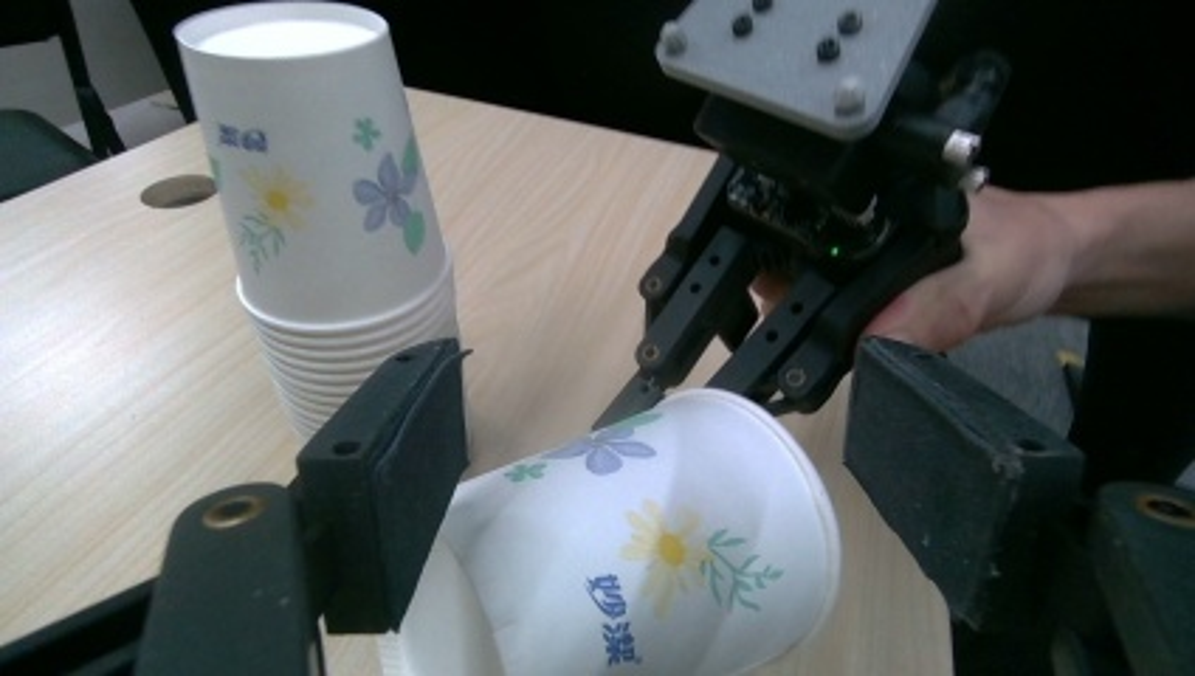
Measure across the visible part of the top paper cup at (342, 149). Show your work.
Actual size ≈ 5.6 cm
Edges: (217, 183), (413, 131)
Apparent size = √((413 − 217)² + (183 − 131)²) = 203 px
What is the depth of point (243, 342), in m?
0.328
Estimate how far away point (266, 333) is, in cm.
20.1
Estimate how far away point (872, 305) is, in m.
0.157
